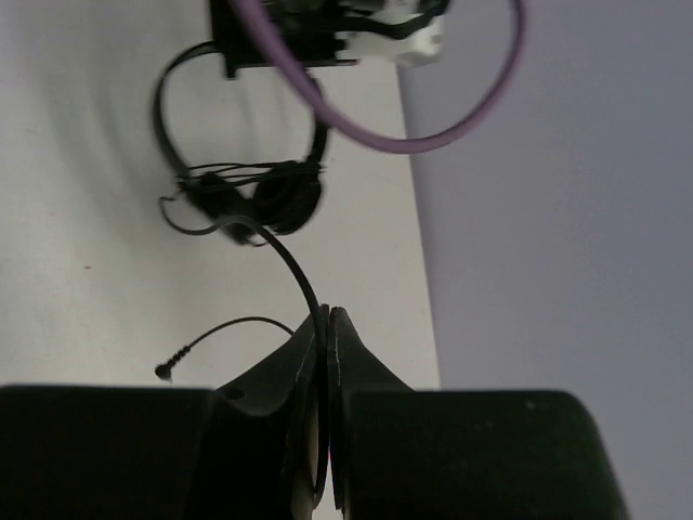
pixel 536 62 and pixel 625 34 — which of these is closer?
pixel 625 34

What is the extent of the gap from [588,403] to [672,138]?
36.1cm

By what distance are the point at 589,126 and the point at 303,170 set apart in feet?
1.20

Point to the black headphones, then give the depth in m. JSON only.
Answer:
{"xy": [260, 195], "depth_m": 0.392}

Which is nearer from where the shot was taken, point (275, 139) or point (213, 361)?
point (213, 361)

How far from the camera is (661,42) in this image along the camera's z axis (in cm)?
44.3

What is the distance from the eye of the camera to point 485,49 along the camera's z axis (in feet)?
1.88

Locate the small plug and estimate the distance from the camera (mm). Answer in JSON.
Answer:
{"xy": [162, 369], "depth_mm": 417}

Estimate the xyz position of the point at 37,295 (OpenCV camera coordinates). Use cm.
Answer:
(-25.4, 2.4, 34.5)

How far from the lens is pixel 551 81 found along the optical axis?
1.722 feet

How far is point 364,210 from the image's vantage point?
0.61 metres

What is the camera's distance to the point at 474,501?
0.097 ft

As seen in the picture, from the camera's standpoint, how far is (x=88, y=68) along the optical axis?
0.37 m

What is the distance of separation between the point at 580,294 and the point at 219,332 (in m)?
0.47

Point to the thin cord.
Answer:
[284, 256]

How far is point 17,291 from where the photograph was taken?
33.6cm

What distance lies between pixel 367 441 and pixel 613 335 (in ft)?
2.06

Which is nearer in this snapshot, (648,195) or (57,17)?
(57,17)

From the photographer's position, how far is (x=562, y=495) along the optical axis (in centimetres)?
3.0

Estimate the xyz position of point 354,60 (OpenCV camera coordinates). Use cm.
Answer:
(0.5, -14.2, 29.0)
